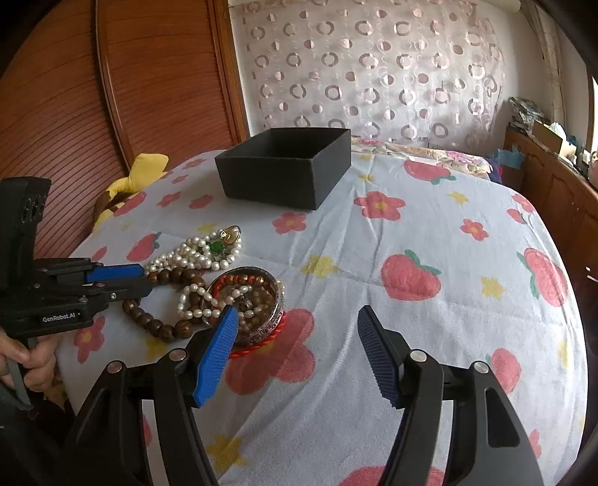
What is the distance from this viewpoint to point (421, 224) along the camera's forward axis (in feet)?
0.658

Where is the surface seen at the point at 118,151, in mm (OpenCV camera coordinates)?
(-694, -389, 622)

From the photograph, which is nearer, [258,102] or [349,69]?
[349,69]

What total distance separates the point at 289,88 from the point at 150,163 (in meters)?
1.690

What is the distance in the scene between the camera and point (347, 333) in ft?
0.437

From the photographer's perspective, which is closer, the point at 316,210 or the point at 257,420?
the point at 257,420

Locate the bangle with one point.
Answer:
(258, 303)

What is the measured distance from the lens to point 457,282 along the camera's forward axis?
0.146 m

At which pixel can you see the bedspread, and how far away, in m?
[430, 232], 0.191 m

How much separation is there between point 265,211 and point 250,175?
4.3 centimetres

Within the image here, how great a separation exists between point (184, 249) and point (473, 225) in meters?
0.291

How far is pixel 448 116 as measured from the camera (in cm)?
134.4

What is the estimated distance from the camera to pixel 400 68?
4.085ft

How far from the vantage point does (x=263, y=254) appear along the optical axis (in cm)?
19.4

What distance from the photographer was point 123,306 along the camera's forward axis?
14.4 centimetres

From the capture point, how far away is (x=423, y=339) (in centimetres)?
12.1

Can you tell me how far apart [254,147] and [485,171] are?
114.1 centimetres

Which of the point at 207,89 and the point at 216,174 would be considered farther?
the point at 207,89

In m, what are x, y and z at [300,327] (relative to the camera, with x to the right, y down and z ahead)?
(0.002, 0.048, 0.140)
